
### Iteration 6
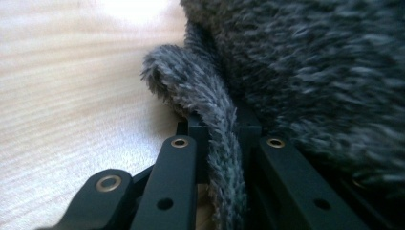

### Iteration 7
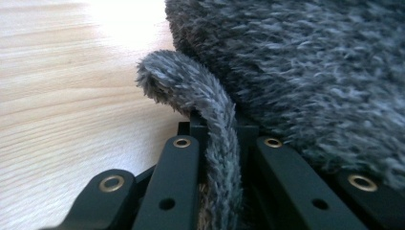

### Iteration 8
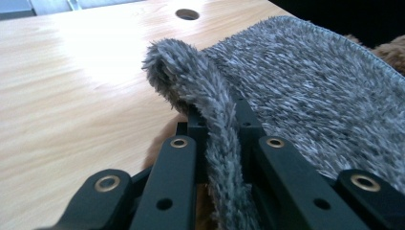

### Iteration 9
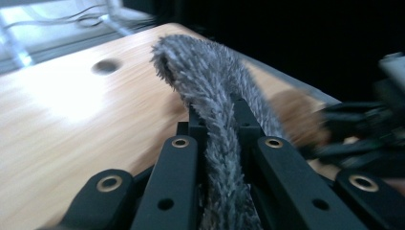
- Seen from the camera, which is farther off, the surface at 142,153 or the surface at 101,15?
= surface at 101,15
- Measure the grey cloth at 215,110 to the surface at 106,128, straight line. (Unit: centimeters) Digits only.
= 26.6
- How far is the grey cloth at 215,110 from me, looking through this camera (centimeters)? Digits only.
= 9.0
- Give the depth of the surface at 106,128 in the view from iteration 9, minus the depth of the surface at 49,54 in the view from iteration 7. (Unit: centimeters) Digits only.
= 14.5
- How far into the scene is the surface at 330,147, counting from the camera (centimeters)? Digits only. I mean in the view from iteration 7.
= 6.6
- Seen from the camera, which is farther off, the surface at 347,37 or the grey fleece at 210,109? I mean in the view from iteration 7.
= grey fleece at 210,109
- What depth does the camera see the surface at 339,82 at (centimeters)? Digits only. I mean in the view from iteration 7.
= 6.4
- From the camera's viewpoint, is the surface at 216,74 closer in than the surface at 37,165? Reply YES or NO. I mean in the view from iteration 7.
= YES
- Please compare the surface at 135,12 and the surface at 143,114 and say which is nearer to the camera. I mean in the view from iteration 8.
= surface at 143,114
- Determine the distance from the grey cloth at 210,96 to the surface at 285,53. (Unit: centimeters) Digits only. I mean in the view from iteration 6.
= 3.2
